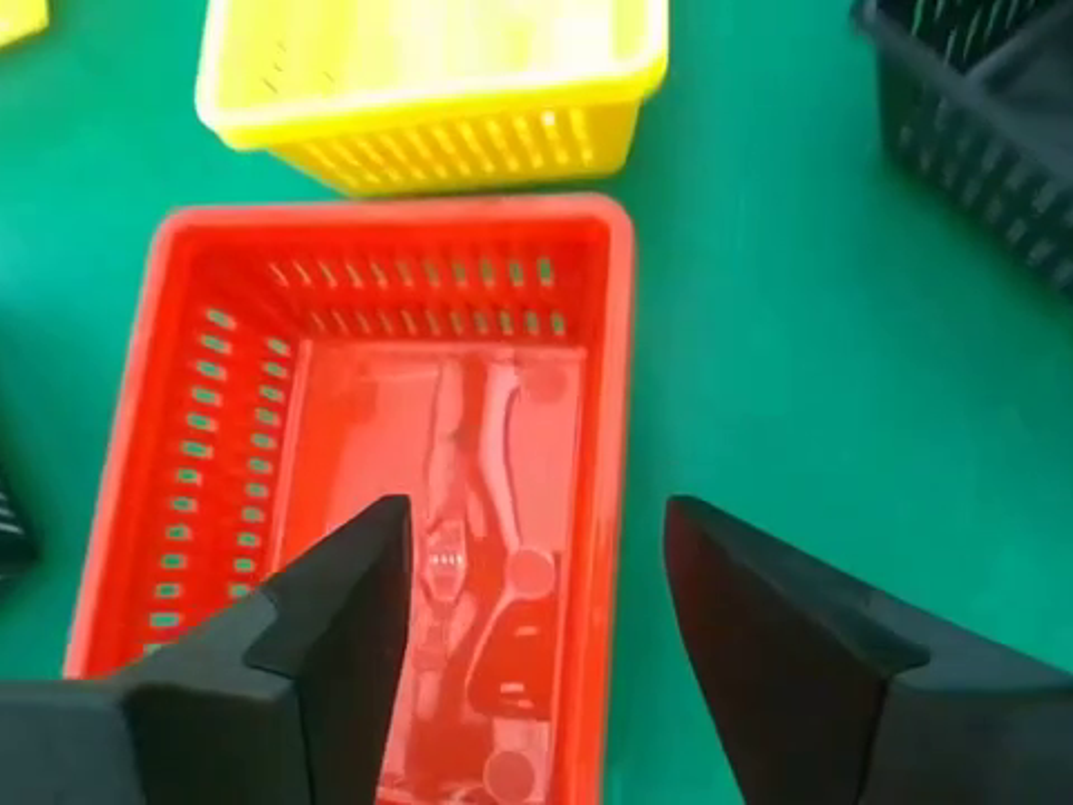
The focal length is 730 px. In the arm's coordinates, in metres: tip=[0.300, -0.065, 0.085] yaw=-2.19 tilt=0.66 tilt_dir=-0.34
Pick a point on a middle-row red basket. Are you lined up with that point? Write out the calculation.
Middle-row red basket: pixel (376, 425)
Where the gripper would land, going straight down: (578, 571)
Gap right in the image ≈ -0.060 m
Gap up in the image ≈ 0.044 m
Image right, in the arm's axes = (cos(yaw), sin(yaw)) = (cos(-2.19), sin(-2.19)) = (-0.580, -0.814)
Image up, in the arm's axes = (-sin(yaw), cos(yaw)) = (0.814, -0.580)
Move = gap right × image right + gap up × image up = -0.060 × (-0.580, -0.814) + 0.044 × (0.814, -0.580) = (0.071, 0.023) m
Target = tip + move = (0.300, -0.065) + (0.071, 0.023) = (0.371, -0.042) m
Length of the move = √(0.071² + 0.023²) = 0.075 m
Lined up (within 0.02 m)? 0.075 ≥ 0.02, so no
